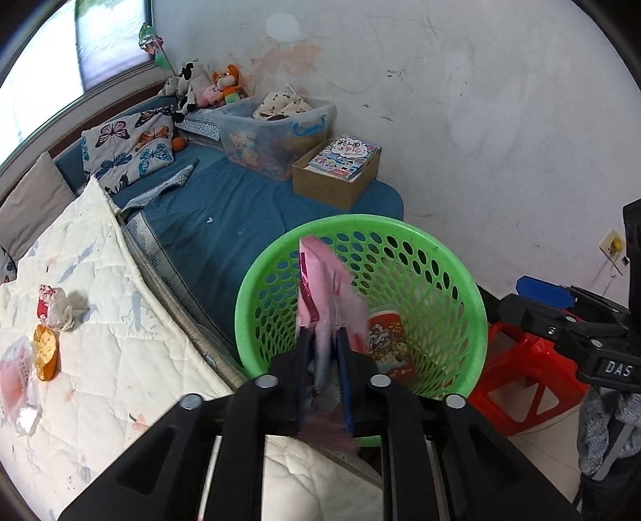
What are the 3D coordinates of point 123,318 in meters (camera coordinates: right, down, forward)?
(-0.192, 0.045, 0.182)

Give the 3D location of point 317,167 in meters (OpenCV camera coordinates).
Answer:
(-0.007, -0.352, 0.771)

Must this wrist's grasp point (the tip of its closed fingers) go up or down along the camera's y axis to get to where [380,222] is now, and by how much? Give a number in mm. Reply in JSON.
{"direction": "up", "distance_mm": 101}

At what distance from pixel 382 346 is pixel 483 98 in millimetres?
690

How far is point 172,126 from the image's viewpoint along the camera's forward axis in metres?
1.062

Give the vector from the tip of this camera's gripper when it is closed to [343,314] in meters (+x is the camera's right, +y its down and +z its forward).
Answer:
(0.014, -0.011, 0.010)

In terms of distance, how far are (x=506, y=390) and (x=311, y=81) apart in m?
1.376

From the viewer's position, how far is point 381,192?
81.1 cm

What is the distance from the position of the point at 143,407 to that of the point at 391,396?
7.51 inches

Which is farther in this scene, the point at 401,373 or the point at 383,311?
the point at 383,311

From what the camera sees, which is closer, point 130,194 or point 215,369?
point 215,369

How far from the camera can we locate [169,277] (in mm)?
601

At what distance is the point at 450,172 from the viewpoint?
662mm

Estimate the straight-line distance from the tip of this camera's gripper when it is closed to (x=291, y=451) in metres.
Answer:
0.086

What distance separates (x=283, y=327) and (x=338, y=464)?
23.3cm

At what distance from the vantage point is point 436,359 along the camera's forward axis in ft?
0.947

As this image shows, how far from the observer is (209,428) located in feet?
0.204

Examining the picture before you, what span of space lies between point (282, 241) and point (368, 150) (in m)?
0.649

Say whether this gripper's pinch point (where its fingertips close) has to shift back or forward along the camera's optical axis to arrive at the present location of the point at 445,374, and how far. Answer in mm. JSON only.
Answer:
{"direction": "forward", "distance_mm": 110}

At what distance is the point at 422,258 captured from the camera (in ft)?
1.026

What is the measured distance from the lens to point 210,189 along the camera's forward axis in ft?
2.698

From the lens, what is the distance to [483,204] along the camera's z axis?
0.645 metres

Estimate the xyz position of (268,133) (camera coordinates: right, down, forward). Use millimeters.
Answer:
(-164, -445, 689)

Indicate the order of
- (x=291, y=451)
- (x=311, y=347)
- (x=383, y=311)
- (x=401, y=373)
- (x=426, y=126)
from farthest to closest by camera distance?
(x=426, y=126)
(x=383, y=311)
(x=401, y=373)
(x=291, y=451)
(x=311, y=347)

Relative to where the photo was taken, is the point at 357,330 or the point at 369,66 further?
the point at 369,66

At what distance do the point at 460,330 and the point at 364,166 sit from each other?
0.604 metres

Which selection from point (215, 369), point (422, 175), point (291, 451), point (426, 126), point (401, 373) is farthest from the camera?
point (422, 175)
